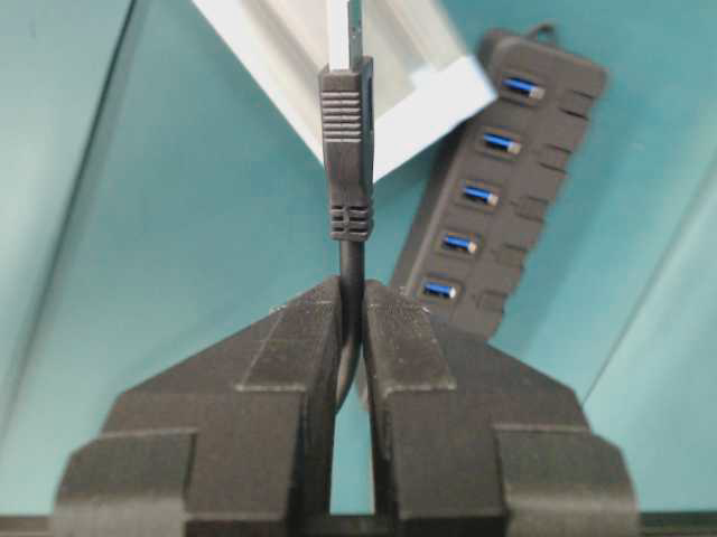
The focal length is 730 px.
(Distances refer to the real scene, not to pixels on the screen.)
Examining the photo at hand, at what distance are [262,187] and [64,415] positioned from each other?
5.46 inches

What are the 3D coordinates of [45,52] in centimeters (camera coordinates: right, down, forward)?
(-10.6, -7.8, 24.9)

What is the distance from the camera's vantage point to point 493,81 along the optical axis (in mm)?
242

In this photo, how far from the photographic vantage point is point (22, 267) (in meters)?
0.285

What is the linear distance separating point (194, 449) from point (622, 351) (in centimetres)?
29.5

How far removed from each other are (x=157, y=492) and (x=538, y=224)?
0.214 metres

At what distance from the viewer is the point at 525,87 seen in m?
0.244

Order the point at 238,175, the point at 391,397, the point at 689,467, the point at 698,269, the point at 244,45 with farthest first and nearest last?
the point at 689,467 > the point at 698,269 > the point at 238,175 > the point at 244,45 > the point at 391,397

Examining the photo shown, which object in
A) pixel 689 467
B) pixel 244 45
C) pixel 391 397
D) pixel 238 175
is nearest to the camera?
pixel 391 397

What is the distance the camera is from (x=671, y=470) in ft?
1.250

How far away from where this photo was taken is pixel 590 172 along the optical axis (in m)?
0.293

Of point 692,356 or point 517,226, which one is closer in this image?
point 517,226

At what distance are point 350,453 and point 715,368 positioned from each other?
0.180m

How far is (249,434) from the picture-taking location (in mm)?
84

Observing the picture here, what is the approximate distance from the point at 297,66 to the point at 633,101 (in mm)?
132

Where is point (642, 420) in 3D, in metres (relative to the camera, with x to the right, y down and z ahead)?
(0.143, 0.070, 0.361)

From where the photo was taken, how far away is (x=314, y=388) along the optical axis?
10.1 cm

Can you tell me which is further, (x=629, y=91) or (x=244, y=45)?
(x=629, y=91)

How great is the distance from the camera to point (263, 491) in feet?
0.252

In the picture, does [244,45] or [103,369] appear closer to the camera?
[244,45]

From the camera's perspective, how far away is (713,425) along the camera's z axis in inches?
14.51

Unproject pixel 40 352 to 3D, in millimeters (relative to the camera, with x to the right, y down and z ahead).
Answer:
(-131, 31, 304)

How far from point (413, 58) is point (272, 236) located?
0.090 m
